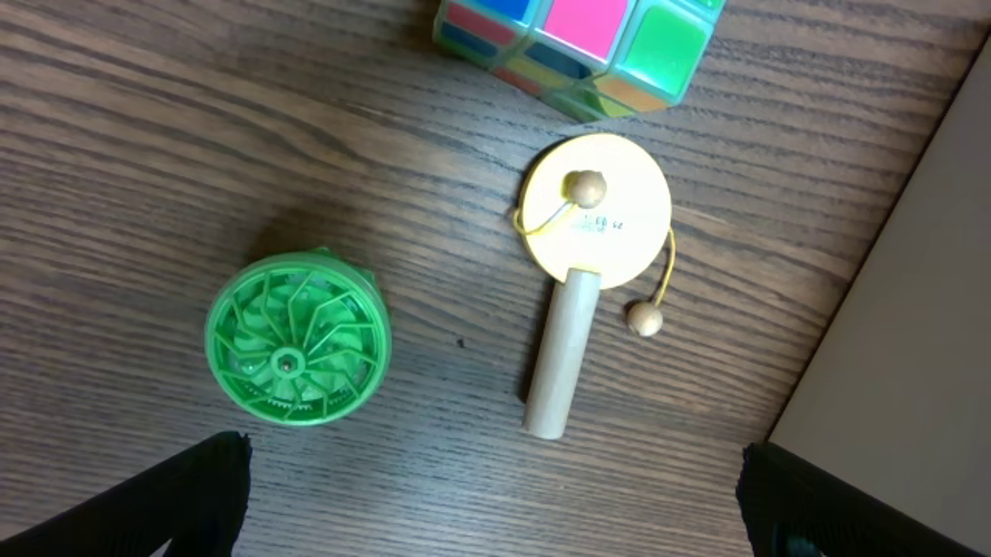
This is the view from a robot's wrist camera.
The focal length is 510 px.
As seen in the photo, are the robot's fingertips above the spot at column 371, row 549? Yes.
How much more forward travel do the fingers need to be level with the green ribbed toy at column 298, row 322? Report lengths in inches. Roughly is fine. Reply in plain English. The approach-axis offset between the TCP and the green ribbed toy at column 298, row 322 is 2 inches.
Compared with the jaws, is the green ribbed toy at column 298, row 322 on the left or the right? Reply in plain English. In the photo, the green ribbed toy at column 298, row 322 is found to the left of the gripper.
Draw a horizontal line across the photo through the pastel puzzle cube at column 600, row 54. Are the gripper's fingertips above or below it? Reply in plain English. In the photo, the gripper's fingertips are below the pastel puzzle cube at column 600, row 54.
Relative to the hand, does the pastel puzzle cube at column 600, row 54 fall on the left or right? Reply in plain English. To reach the pastel puzzle cube at column 600, row 54, the hand has to go right.
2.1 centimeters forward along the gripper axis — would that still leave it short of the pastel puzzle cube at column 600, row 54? Yes
